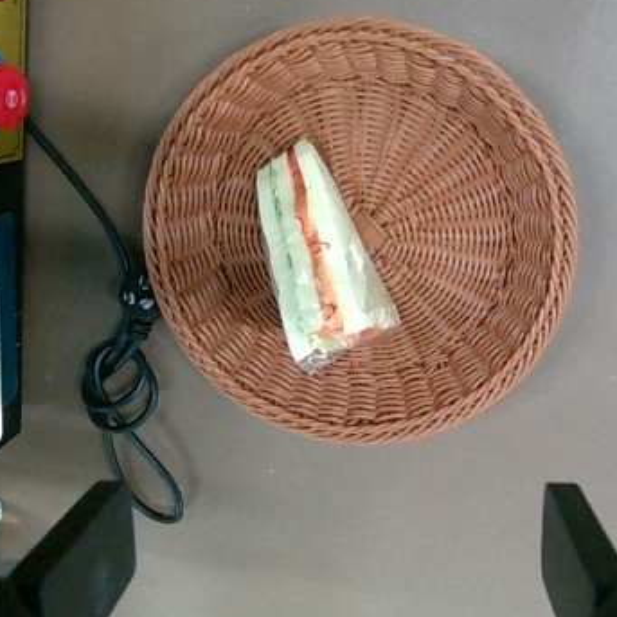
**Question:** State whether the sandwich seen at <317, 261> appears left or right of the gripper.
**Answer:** Going by the photo, left.

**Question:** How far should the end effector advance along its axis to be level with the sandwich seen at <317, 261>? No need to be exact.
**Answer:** 0.27 metres forward.

